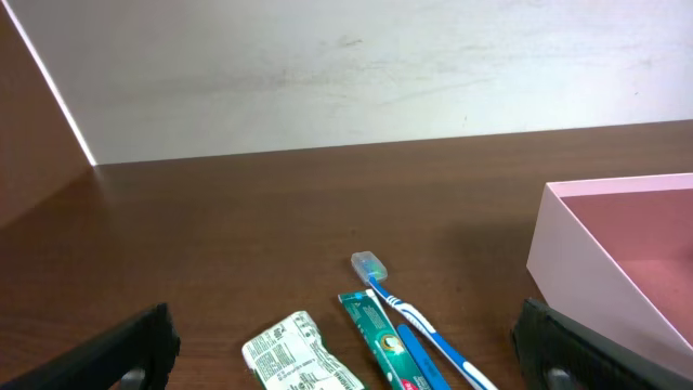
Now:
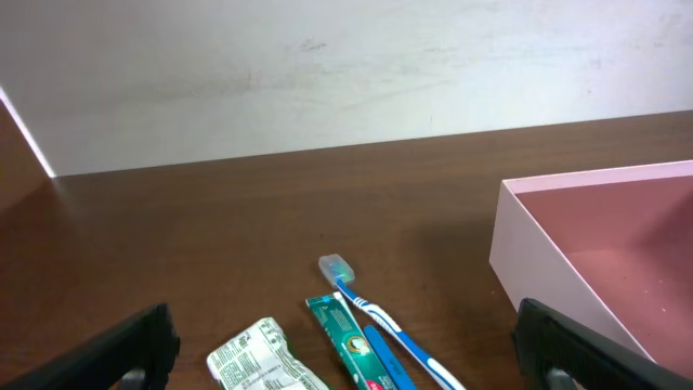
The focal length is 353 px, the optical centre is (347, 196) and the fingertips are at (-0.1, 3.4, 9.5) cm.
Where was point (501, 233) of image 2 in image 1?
[543, 238]
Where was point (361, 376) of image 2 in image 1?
[395, 374]
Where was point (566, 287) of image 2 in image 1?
[619, 297]
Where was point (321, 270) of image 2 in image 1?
[353, 266]
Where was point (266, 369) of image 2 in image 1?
[301, 362]
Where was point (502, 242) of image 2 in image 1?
[544, 247]
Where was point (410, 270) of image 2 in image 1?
[445, 271]
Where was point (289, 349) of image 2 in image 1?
[323, 343]
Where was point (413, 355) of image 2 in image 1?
[447, 358]
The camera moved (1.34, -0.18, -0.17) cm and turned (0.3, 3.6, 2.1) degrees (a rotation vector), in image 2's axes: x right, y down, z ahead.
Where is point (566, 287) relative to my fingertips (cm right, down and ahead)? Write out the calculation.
Match in image 1: (619, 297)
Lens distortion: small
With the camera's turn undone = (619, 297) rotated by (-0.3, -3.6, -2.1) degrees = (589, 285)
Shift in x = 589 - 566 = 23 px
Pixels from centre = 589 - 347 = 242 px
Depth = (focal length × move right - pixels from centre × move ahead) / shift = (353 × 1.34 - 242 × (-0.17)) / 23 = (473.02 - (-41.14)) / 23 = 514.16 / 23 = 22.4 cm
Right of the camera ≈ 14.1 cm
Down from the camera ≈ 5.8 cm
Offset = (right, down, depth) - fingertips = (14.1, 5.8, 22.4) - (-0.1, 3.4, 9.5) = (14.2, 2.4, 12.9) cm
Would closing now pinch that exact spot? no
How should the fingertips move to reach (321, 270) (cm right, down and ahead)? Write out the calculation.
Match in image 1: (353, 266)
Lens distortion: small, but the point shifts too little to triangulate reliably
Depth ≈ 35.0 cm
Right of the camera = (x - centre x) × depth / focal length = (321 - 347) × 35.0 / 353 = -2.6 cm
Down from the camera = (y - centre y) × depth / focal length = (270 - 196) × 35.0 / 353 = 7.3 cm
Offset = (right, down, depth) - fingertips = (-2.6, 7.3, 35.0) - (-0.1, 3.4, 9.5) = (-2.5, 3.9, 25.5) cm
Would closing now pinch that exact spot? no
